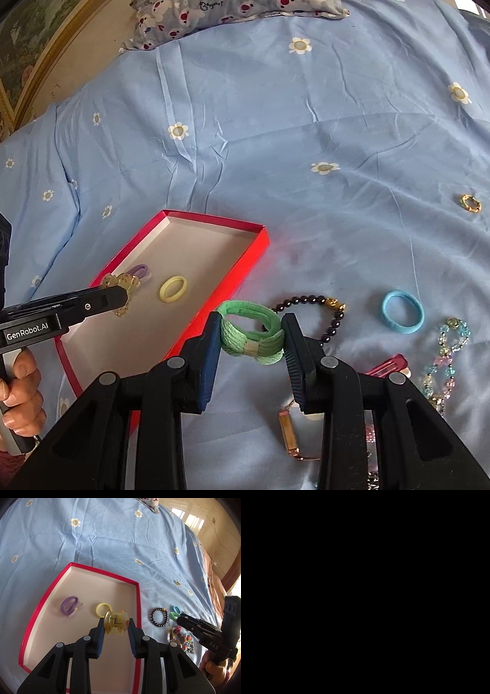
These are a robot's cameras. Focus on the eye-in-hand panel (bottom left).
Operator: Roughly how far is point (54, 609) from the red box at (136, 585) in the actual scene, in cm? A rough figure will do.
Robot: I'd say 23 centimetres.
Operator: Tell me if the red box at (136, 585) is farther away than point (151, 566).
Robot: no
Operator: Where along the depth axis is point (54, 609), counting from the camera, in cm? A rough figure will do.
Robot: Approximately 17 centimetres.
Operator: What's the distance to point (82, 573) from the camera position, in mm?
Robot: Maybe 254 millimetres.
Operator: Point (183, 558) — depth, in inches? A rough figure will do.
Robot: That's 19 inches.
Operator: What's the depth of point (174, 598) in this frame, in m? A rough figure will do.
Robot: Maybe 0.30 metres.
